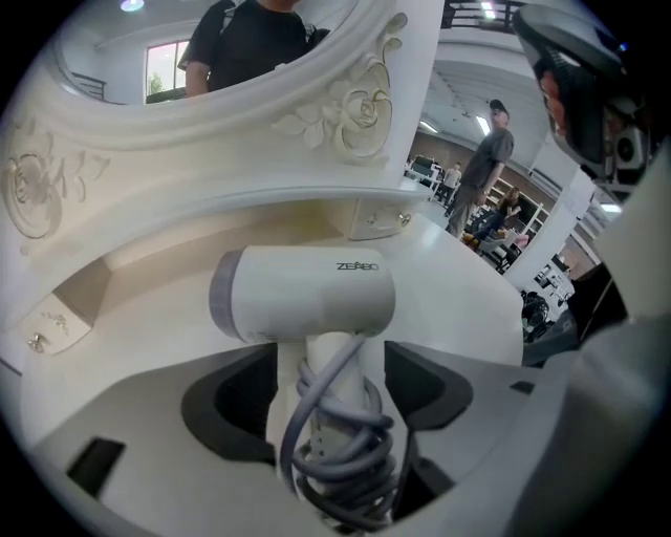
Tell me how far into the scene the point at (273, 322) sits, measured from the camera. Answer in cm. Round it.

Maybe 8cm.

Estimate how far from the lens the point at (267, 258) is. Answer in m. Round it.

The point at (267, 258) sits about 0.09m away.

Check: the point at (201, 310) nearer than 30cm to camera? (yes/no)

Yes

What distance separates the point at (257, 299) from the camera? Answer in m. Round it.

Looks like 0.08m.

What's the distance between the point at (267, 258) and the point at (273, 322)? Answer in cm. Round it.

4cm or so.

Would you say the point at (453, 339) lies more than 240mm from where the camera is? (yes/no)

No

